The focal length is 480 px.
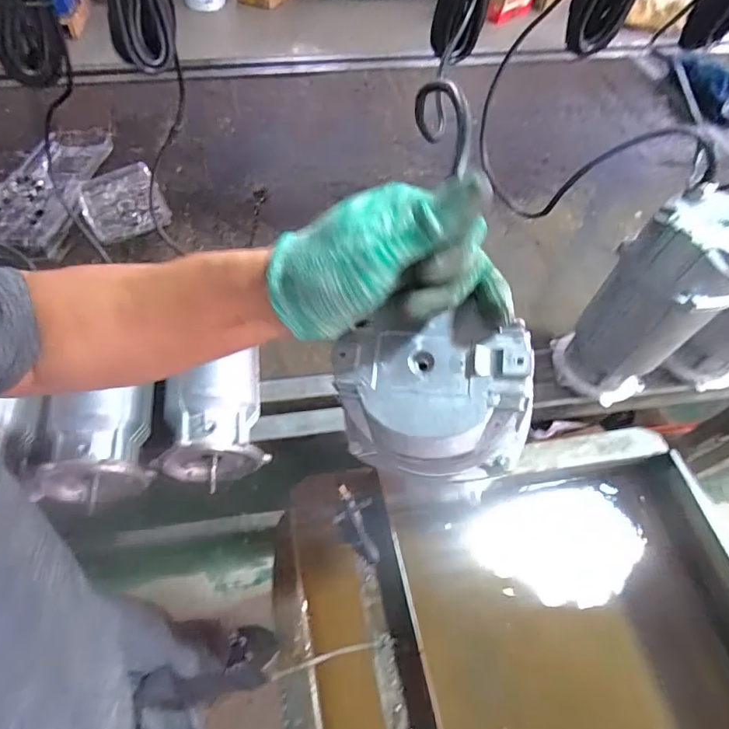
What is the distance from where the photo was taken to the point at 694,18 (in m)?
0.695

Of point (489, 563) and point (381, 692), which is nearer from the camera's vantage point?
point (381, 692)

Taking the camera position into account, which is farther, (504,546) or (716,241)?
(504,546)

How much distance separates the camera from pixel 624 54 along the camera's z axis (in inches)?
54.62

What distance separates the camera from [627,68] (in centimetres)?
134.5

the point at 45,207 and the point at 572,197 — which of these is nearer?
the point at 45,207

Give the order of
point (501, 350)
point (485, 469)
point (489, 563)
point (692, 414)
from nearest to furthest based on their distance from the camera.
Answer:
point (501, 350), point (485, 469), point (489, 563), point (692, 414)

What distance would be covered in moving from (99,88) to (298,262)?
126.6 cm

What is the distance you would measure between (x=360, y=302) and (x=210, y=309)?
103 millimetres

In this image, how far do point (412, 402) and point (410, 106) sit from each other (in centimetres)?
113.8

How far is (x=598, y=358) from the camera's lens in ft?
2.299

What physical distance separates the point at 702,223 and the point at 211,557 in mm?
1308

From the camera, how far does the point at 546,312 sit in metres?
0.905

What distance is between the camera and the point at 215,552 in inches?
52.48

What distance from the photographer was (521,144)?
3.608ft

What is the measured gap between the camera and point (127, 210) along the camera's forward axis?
87.2cm

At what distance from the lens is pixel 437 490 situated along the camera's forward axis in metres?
0.550

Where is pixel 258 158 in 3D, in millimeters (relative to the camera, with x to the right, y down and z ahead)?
(-258, -495, 1112)

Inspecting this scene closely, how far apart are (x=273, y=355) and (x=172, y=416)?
0.223 meters

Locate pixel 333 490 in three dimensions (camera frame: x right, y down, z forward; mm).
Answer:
(-45, 171, 649)

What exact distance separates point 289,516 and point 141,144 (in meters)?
1.014

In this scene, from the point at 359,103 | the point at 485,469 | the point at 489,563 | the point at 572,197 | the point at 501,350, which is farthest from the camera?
the point at 359,103

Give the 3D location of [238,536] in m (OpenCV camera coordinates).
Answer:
(-0.370, 0.498, 1.366)
